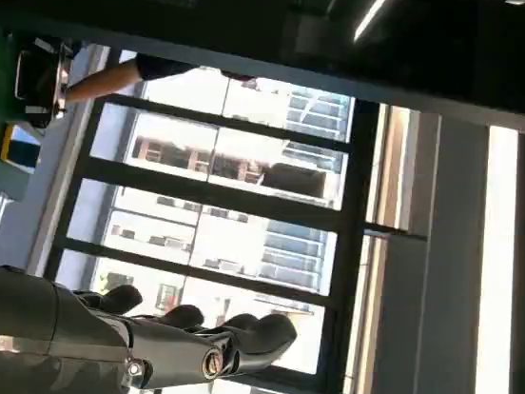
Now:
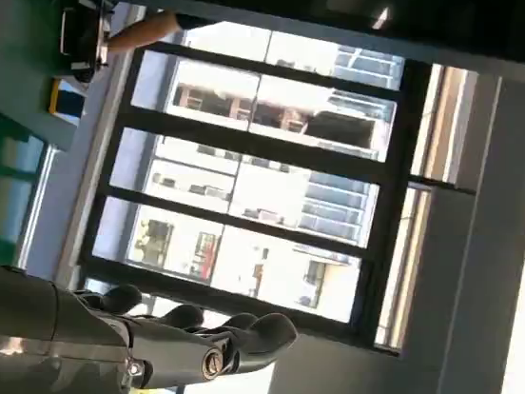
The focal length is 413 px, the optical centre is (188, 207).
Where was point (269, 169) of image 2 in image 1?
[228, 219]
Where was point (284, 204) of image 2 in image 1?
[244, 253]
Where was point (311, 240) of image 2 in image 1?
[272, 289]
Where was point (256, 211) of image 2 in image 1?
[216, 261]
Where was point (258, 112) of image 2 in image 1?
[216, 164]
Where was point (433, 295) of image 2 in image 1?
[395, 341]
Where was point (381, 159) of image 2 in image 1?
[337, 207]
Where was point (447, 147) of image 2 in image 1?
[396, 195]
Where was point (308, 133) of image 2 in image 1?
[264, 184]
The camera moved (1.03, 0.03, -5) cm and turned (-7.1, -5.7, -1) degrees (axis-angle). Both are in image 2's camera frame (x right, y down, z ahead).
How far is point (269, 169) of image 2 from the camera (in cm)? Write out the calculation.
Match in image 1: (228, 219)
Lens distortion: small
Corrected for the turn = (228, 219) rotated by (7.1, 5.7, 1) degrees = (271, 169)
Shift in x = 271 - 269 = 2 px, too small to triangulate
Depth by eye ~ 289.9 cm
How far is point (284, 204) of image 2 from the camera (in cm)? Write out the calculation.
Match in image 1: (244, 253)
Lens distortion: small
Corrected for the turn = (244, 253) rotated by (7.1, 5.7, 1) degrees = (286, 203)
Shift in x = 286 - 284 = 2 px, too small to triangulate
Depth by eye ~ 288.9 cm
